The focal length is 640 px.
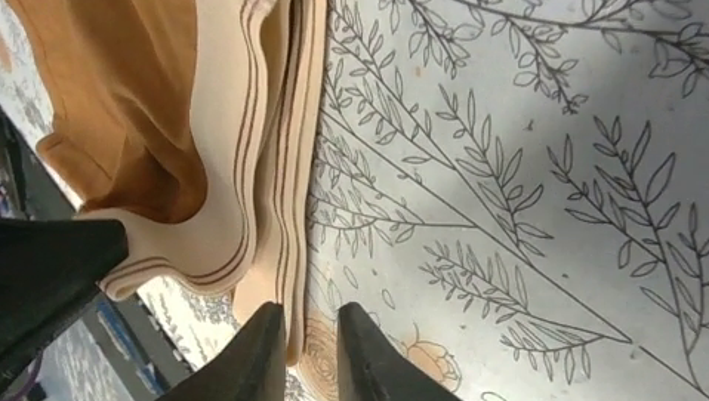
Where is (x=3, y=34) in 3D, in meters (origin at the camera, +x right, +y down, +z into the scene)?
(-0.215, -0.101, 0.382)

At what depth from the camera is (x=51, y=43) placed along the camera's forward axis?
0.311 metres

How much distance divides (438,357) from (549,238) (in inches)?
2.19

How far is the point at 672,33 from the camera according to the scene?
0.340 ft

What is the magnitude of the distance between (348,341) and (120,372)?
0.365m

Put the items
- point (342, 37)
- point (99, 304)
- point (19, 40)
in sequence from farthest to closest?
1. point (99, 304)
2. point (19, 40)
3. point (342, 37)

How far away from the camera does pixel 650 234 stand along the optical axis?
4.61 inches

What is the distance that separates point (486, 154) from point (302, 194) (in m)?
0.068

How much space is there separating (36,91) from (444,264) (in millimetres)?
312

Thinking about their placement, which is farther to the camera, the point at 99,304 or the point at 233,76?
the point at 99,304

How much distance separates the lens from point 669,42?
0.104 meters

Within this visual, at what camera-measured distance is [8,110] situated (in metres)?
0.439

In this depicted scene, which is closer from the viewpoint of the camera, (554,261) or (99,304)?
(554,261)

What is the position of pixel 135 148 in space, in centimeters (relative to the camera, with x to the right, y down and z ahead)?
(-8.0, -1.9, 22.9)

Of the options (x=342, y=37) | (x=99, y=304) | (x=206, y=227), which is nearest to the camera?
(x=342, y=37)

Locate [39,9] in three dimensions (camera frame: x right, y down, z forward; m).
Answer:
(-0.152, -0.092, 0.302)

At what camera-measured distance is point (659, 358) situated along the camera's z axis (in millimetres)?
124

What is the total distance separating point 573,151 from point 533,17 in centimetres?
2.6

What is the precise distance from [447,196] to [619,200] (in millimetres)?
41

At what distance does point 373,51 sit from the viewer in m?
0.153

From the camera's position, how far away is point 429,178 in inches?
6.06

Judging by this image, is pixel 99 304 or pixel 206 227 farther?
pixel 99 304

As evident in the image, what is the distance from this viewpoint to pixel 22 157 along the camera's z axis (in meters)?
0.451
